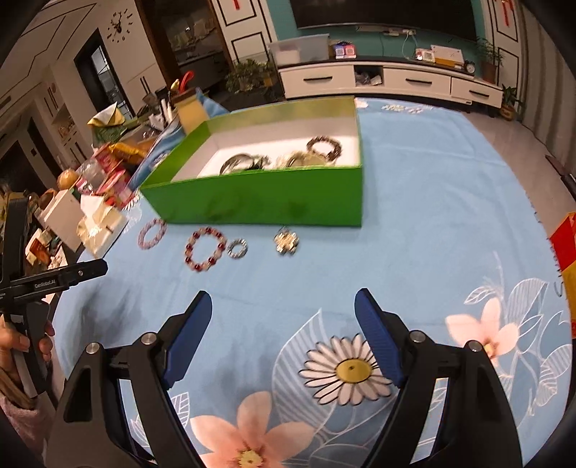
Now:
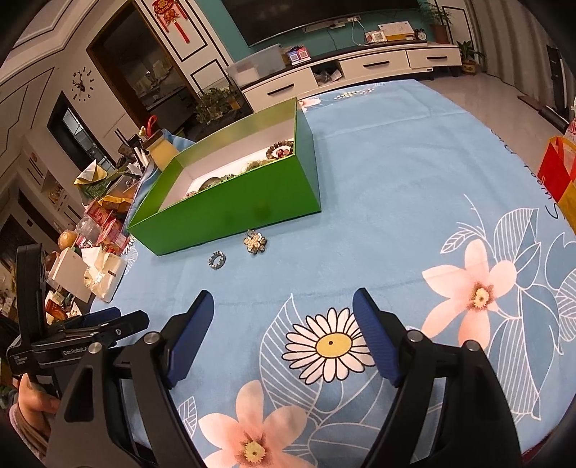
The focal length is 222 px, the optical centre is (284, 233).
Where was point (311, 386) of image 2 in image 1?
[323, 406]
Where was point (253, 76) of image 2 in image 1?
[294, 58]
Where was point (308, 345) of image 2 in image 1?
[328, 366]
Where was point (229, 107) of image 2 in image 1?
[261, 82]
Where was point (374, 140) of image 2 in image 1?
[421, 167]
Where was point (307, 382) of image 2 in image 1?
[320, 402]
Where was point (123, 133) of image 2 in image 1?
[148, 83]
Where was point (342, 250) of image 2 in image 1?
[377, 276]
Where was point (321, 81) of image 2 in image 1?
[360, 82]
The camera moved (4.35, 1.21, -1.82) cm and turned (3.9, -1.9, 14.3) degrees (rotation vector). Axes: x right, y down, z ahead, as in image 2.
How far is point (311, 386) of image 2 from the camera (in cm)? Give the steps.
Match in image 1: (323, 406)
Lens distortion: too large to triangulate
Depth ≈ 13.0 cm
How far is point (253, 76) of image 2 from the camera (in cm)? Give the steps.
Match in image 1: (294, 58)
Lens distortion: too large to triangulate
Depth ≈ 147.6 cm
